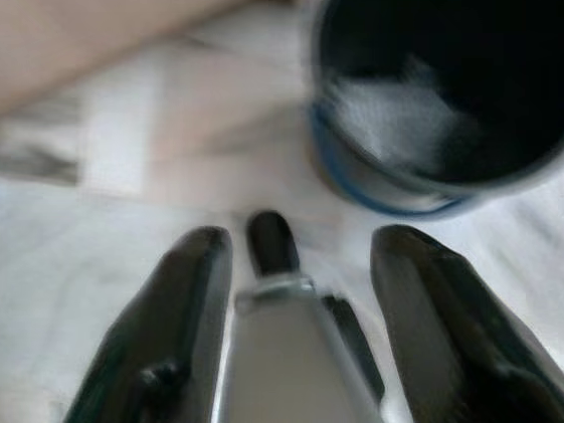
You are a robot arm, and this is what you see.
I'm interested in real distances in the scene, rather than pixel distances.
As the crow flies, the spot at (146, 196) to the spot at (527, 218) is 0.600 m.
The camera depth at the spot at (146, 196) is 0.630 m.
In camera coordinates, the spot at (296, 250) has a depth of 0.613 m.
In the real scene, the spot at (149, 231) and the spot at (352, 240) are separated by 0.316 m, point to point.
As far as I can tell, the spot at (527, 218) is 0.643 m from the camera.
The spot at (516, 237) sits 0.640 m from the camera.
Measured point to point, the spot at (516, 237) and the spot at (296, 250) are 0.347 m apart.
The distance between the lens and the spot at (149, 231) is 0.625 m.
